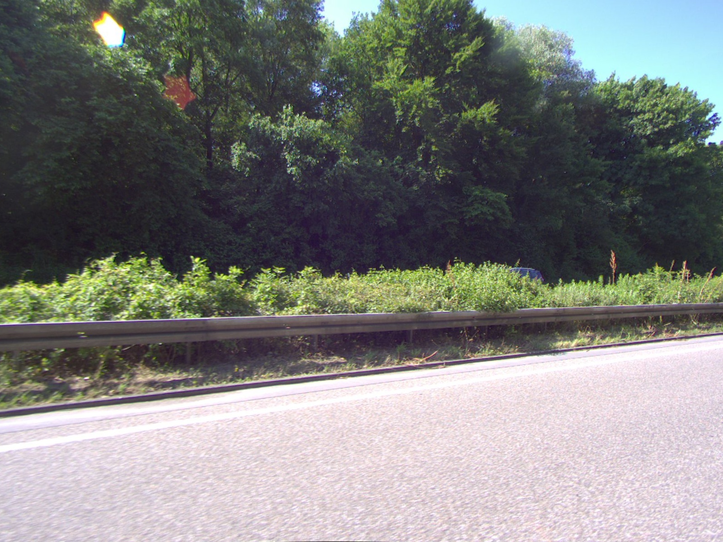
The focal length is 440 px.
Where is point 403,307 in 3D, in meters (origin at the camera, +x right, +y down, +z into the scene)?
(0.73, 0.62, 7.83)

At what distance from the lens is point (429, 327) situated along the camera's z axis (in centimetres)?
893

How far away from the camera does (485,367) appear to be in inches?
282

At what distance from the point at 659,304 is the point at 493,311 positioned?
688 cm

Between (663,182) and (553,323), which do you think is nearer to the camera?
(553,323)

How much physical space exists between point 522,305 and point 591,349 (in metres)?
1.52

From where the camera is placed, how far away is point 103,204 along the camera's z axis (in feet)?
69.0

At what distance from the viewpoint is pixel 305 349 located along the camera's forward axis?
7165 mm

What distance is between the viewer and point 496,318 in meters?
9.20

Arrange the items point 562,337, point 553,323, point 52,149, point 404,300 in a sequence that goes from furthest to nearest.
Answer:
point 52,149 → point 553,323 → point 562,337 → point 404,300

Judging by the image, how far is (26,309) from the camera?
5587 mm

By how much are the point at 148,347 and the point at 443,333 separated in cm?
564

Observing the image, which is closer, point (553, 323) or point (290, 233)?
point (553, 323)

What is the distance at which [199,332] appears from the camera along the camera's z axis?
587 cm

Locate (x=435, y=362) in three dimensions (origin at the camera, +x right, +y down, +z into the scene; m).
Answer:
(1.21, 1.44, 7.33)

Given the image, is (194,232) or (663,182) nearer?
(194,232)

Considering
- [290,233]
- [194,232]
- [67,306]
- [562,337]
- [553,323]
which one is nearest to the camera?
[67,306]

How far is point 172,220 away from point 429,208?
1573 cm

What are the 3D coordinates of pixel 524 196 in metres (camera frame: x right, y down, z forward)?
(12.81, -5.60, 35.78)

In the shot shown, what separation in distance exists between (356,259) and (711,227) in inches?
1901

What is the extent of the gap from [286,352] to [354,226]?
21.6 metres

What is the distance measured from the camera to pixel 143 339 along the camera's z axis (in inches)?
217

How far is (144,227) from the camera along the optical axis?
775 inches
